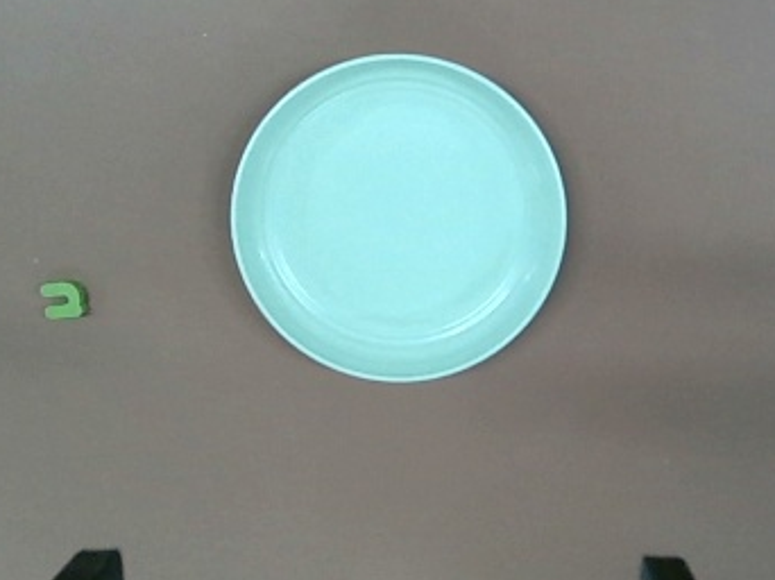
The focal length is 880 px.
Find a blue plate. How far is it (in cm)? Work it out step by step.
Pixel: (399, 207)
Edges: (232, 217), (565, 217)
Size in the image = 565 − 232 = 333 px
True size ≈ 19.8 cm
Depth = focal length × true size ÷ size in the image = 880 × 19.8 ÷ 333 = 52.3 cm
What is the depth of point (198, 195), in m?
0.54
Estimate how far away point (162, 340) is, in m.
0.56
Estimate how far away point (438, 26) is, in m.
0.52
